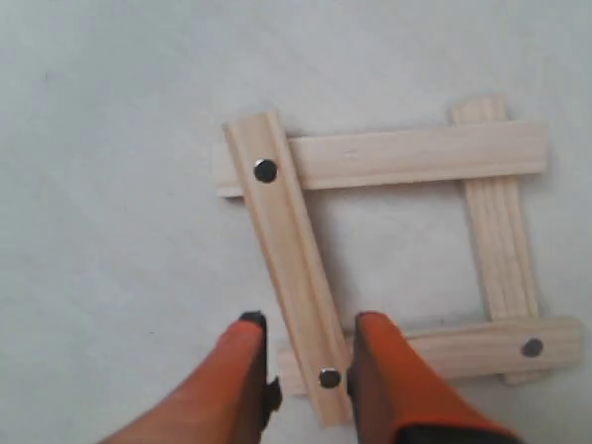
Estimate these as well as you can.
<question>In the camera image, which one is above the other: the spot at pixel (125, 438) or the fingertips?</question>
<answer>In the camera image, the fingertips are above the spot at pixel (125, 438).</answer>
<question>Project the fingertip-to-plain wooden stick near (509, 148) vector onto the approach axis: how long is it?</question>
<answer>Something like 5.7 centimetres.</answer>
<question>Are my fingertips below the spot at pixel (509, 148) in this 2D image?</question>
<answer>Yes.</answer>
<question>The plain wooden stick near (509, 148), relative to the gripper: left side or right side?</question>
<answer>The plain wooden stick near (509, 148)? right.</answer>
